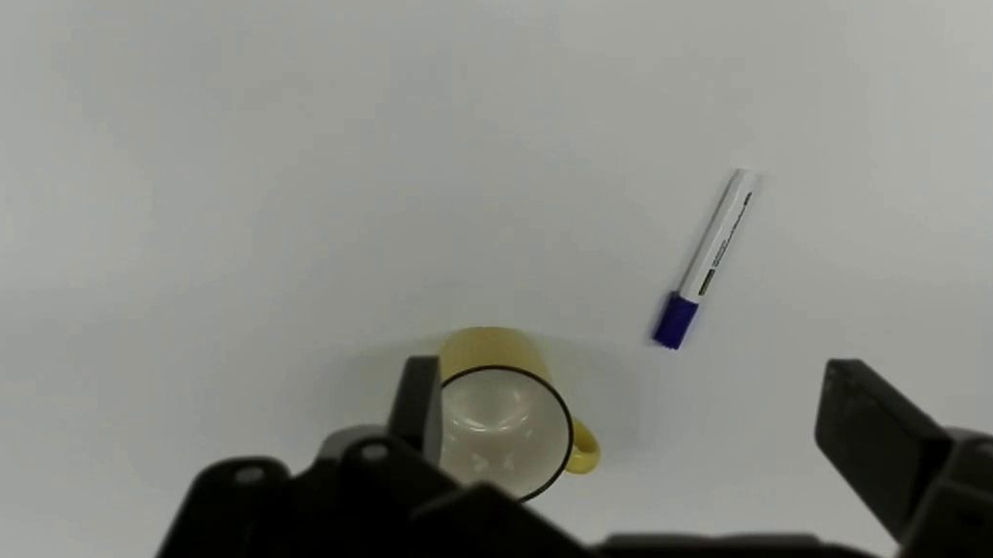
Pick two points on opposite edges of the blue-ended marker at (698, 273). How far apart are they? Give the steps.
Real span ≈ 13.1 cm
Opposite edges: (662, 345), (750, 171)
Apparent span = sqrt((750 - 662)^2 + (345 - 171)^2) = 195 px
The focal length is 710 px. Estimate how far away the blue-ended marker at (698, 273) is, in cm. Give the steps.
Distance = focal length * real span / apparent span = 710 * 13.1 / 195 = 47.7 cm
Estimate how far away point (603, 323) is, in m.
0.500
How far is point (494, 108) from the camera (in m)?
0.449
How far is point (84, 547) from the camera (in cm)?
52.8
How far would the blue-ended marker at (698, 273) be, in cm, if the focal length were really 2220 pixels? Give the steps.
Distance = focal length * real span / apparent span = 2220 * 13.1 / 195 = 149.1 cm
